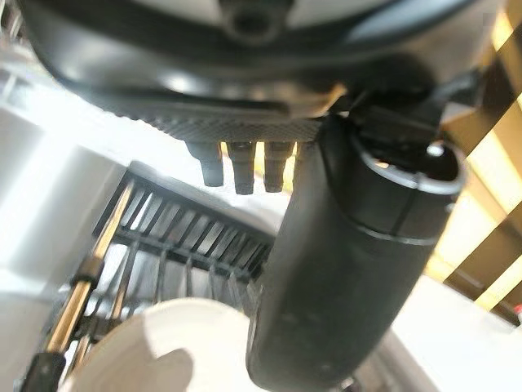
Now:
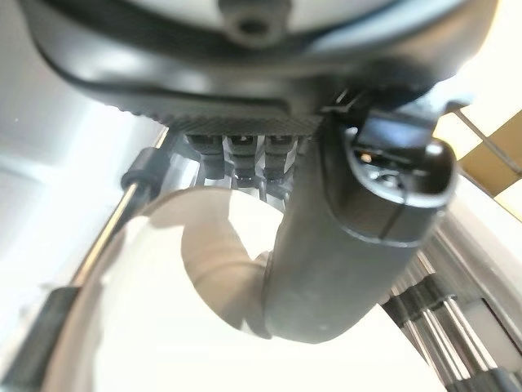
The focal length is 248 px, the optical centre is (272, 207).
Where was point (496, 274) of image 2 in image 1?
hidden
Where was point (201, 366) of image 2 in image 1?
out of view
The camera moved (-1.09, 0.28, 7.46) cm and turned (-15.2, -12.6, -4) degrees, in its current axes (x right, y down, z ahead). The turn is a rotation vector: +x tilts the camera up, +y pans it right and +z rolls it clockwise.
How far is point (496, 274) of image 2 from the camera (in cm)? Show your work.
Same point in image 1: hidden, so can't triangulate
Depth by eye ≈ 18.2 cm
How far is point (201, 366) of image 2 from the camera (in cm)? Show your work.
Same point in image 1: out of view, so can't triangulate
Depth by eye ≈ 9.0 cm
